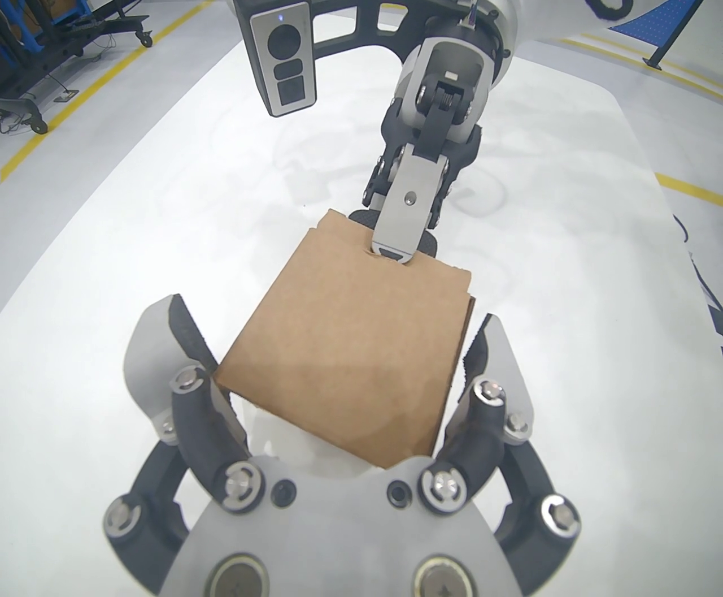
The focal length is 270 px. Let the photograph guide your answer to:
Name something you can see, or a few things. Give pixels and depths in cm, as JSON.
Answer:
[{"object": "carton", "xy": [361, 293], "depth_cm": 11.6}]

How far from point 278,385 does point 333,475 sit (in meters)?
0.090

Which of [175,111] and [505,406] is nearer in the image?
[505,406]

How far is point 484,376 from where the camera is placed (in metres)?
0.088

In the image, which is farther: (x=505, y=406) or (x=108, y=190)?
(x=108, y=190)

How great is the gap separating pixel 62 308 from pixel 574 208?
1.504 feet

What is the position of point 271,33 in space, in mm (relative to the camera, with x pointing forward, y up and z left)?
(125, 134, 37)

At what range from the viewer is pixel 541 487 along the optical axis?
68mm

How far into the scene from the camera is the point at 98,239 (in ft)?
0.690

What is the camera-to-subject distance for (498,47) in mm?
148

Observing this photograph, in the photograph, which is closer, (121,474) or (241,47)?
(121,474)

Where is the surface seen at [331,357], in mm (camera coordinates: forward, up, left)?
(102, -20, 5)

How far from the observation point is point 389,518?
55 millimetres

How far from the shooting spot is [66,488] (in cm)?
13.6

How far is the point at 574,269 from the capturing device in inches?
9.05

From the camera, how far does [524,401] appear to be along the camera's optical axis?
0.084 meters

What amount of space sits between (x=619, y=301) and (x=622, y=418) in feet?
0.334

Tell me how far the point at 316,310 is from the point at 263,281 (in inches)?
4.18
